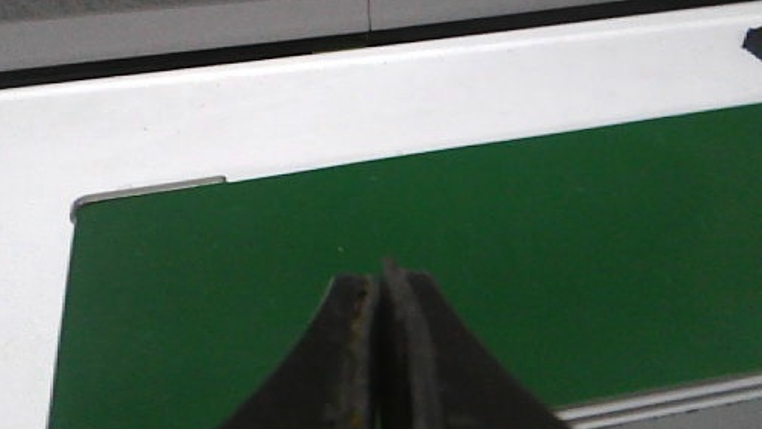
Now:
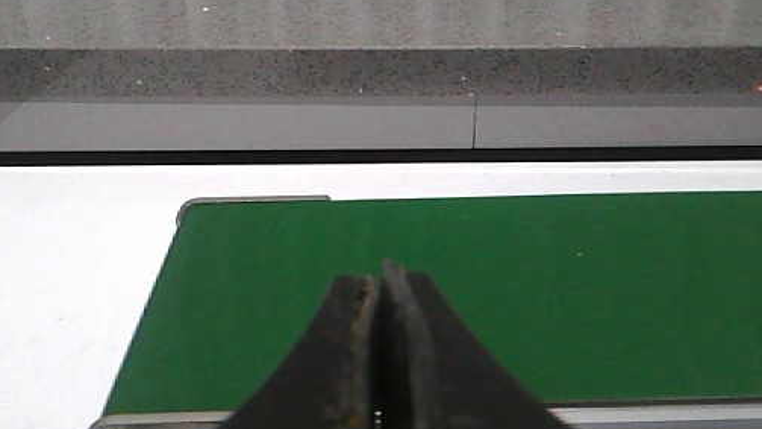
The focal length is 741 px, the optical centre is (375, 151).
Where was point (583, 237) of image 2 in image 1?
[475, 199]
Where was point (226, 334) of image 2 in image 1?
[143, 376]
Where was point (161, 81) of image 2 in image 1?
[18, 2]
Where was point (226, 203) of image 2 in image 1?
[120, 195]
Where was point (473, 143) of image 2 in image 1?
[369, 25]
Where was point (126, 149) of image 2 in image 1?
out of view
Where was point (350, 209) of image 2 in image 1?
[248, 189]
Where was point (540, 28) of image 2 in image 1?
out of view
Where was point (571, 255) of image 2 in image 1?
[464, 226]
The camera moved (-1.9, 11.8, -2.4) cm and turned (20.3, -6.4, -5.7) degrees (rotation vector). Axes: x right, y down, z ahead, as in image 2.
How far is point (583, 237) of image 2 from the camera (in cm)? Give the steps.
Match in image 1: (475, 199)
Lens distortion: small
With the camera's turn undone = (475, 199) rotated by (-20.3, 6.4, 5.7) degrees = (556, 501)
Shift in y = 501 - 237 = 264 px
Pixels from centre = 501 - 151 = 350 px
Depth = (focal length * move down - pixels from centre * move ahead) / shift = (741 * 11.8 - 350 * (-2.4)) / 264 = (8743.8 - (-840)) / 264 = 9583.8 / 264 = 36.3 cm
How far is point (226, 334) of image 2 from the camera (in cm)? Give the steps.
Match in image 1: (143, 376)
Lens distortion: small
With the camera's turn undone = (143, 376) rotated by (-20.3, 6.4, 5.7) degrees = (159, 672)
Shift in y = 672 - 334 = 338 px
Pixels from centre = 672 - 151 = 521 px
Depth = (focal length * move down - pixels from centre * move ahead) / shift = (741 * 11.8 - 521 * (-2.4)) / 338 = (8743.8 - (-1250.4)) / 338 = 9994.2 / 338 = 29.6 cm
